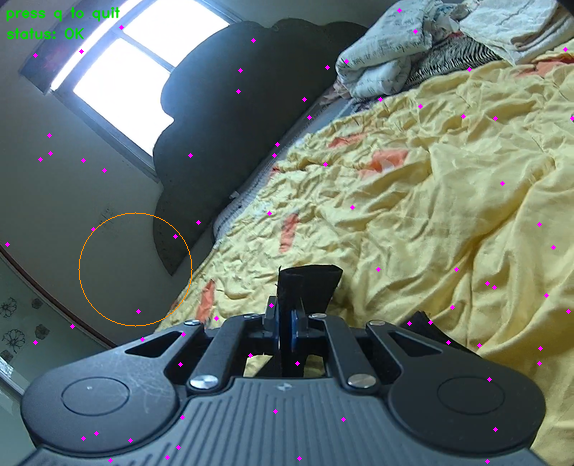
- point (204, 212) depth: 144.8 cm
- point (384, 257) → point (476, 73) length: 34.3 cm
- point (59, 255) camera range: 126.7 cm
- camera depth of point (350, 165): 41.4 cm
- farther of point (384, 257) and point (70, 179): point (70, 179)
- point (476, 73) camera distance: 26.8 cm
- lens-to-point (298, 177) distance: 51.6 cm
